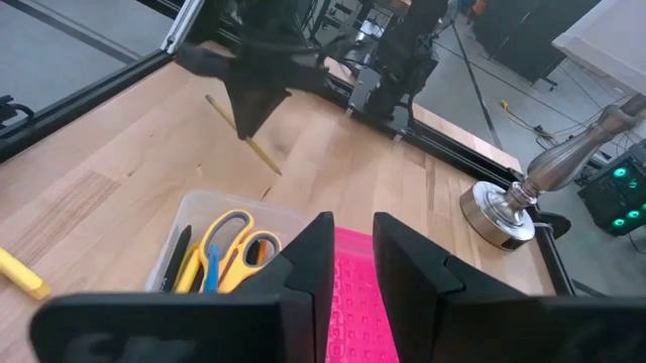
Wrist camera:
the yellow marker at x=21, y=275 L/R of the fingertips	Left.
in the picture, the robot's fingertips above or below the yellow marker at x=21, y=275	Above.
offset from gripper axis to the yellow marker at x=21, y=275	233 millimetres to the left; 95 millimetres down.
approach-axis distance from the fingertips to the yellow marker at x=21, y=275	104 millimetres.
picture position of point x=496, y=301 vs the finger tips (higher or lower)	Lower.
